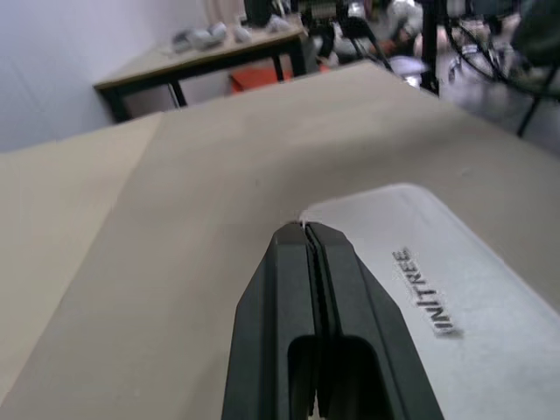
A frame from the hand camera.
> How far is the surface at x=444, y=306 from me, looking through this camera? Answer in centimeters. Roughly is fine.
About 14 centimeters from the camera.
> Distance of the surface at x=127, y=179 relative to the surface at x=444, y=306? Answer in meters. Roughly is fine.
~0.37 meters
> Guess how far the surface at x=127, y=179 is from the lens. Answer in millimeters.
Approximately 411 millimeters.
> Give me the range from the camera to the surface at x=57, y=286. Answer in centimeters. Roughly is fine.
Approximately 26 centimeters.
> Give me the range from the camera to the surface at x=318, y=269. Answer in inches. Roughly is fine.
Looks like 3 inches.
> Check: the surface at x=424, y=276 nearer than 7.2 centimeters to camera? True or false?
false
